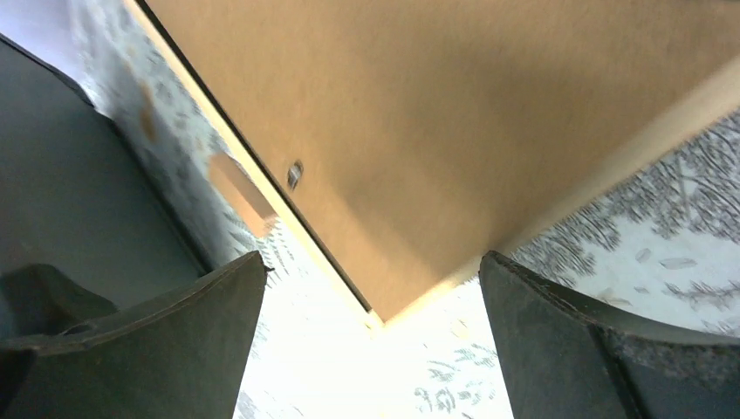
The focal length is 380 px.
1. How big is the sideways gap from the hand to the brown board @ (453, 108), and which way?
2.9 centimetres right
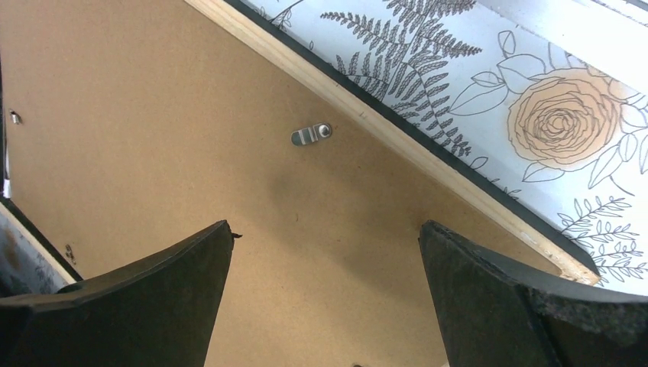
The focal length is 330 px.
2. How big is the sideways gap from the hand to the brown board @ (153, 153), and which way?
12.1 centimetres left
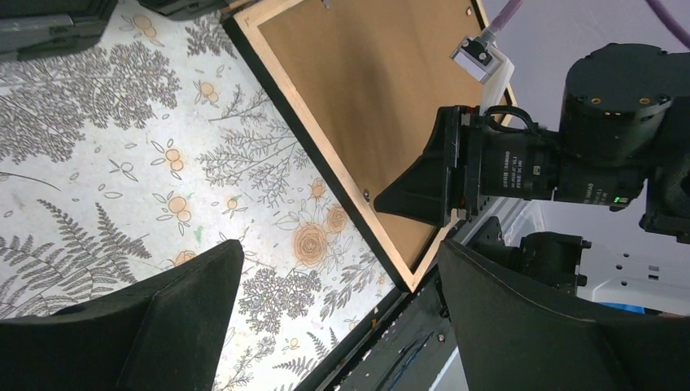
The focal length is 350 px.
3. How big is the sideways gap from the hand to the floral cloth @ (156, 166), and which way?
13.4 centimetres left
